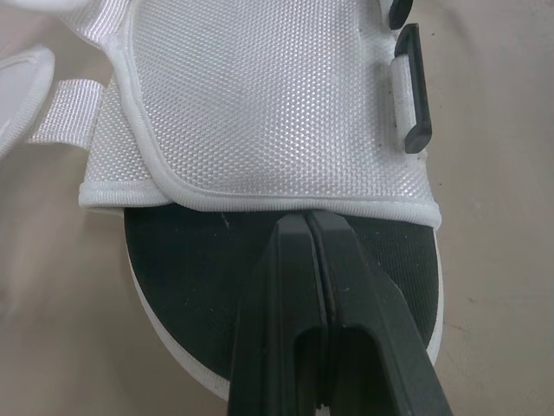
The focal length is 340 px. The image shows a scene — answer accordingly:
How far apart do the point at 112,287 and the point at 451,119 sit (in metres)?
0.134

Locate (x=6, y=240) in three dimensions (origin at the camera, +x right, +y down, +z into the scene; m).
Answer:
(-0.093, 0.011, 0.114)

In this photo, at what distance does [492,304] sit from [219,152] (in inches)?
3.32

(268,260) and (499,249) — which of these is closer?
(268,260)

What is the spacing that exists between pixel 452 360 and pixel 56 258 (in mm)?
122

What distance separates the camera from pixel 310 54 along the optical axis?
4.55 inches

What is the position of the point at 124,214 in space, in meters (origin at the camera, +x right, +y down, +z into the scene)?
(-0.047, 0.002, 0.101)

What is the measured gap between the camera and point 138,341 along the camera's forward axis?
0.308 ft

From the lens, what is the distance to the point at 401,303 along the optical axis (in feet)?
0.202

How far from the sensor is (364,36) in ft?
0.374

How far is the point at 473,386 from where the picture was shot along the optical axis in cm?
8.0

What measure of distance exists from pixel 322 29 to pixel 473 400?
0.388 ft

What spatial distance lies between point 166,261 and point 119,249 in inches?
0.89

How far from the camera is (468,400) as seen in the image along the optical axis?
0.258 ft

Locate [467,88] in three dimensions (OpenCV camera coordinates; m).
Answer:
(0.078, -0.049, 0.141)

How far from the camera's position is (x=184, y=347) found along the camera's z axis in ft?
0.287

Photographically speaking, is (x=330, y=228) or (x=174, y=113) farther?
(x=174, y=113)

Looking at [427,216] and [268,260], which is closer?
[268,260]

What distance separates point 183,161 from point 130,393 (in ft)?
0.204

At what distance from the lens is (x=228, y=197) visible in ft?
0.319

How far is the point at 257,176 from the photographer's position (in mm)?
95
